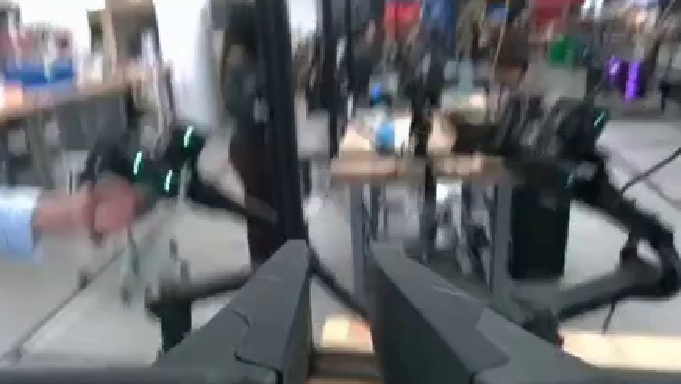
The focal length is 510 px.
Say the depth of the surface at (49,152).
Depth: 2973 mm.
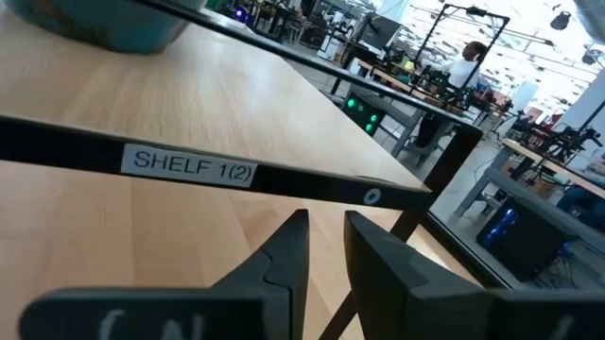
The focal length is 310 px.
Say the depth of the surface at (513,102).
Depth: 3397 mm.
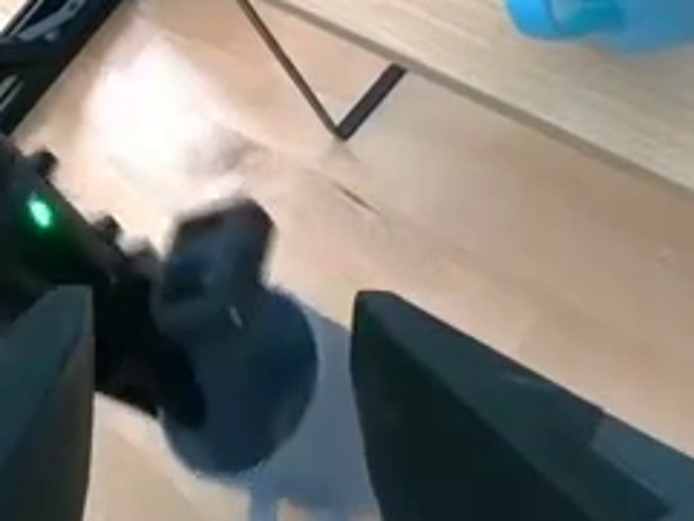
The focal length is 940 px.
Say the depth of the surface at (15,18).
Depth: 716 mm.
